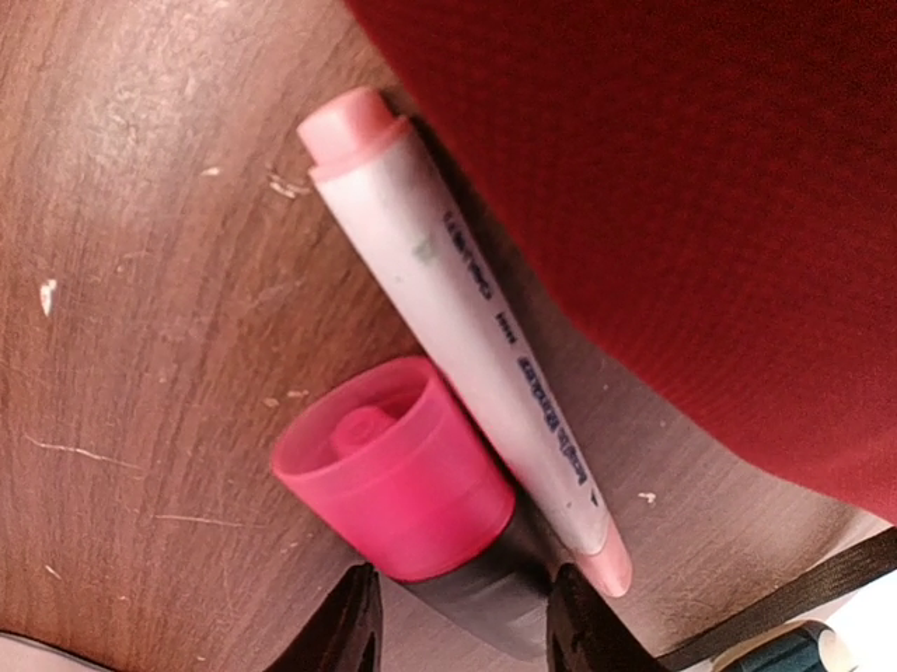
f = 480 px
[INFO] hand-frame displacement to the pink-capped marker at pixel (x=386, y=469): left 11 mm / up 47 mm / back 15 mm
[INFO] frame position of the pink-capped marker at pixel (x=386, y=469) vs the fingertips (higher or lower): higher
